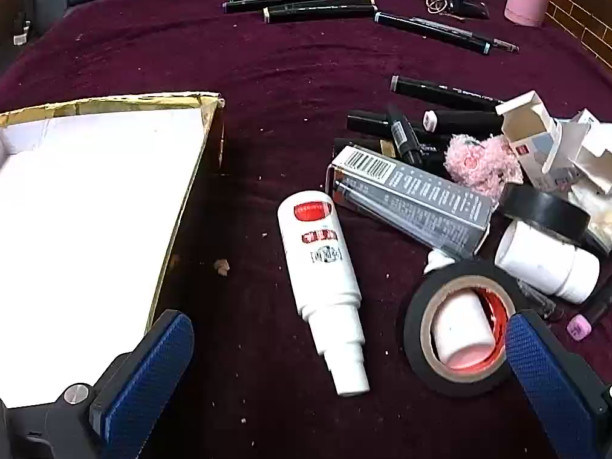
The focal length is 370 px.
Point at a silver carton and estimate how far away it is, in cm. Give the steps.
Location: (414, 199)
Edge pixels: (328, 168), (487, 234)
Size in the image = √((487 - 328)² + (234 - 168)²) = 172 px
Real size ≈ 9.3 cm
Distance = focal length × real size / size in the image = 370 × 9.3 / 172 = 20.0 cm
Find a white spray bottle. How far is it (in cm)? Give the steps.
Location: (325, 278)
Edge pixels: (295, 302), (358, 285)
Size in the image = √((358 - 295)² + (302 - 285)²) = 65 px
Real size ≈ 2.8 cm
Distance = focal length × real size / size in the image = 370 × 2.8 / 65 = 15.9 cm
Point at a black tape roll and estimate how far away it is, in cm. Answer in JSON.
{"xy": [456, 329], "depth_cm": 14.8}
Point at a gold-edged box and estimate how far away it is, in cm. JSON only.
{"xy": [42, 236], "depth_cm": 17.2}
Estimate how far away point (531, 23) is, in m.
0.486
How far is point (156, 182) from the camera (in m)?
0.196
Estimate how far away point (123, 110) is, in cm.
20.8
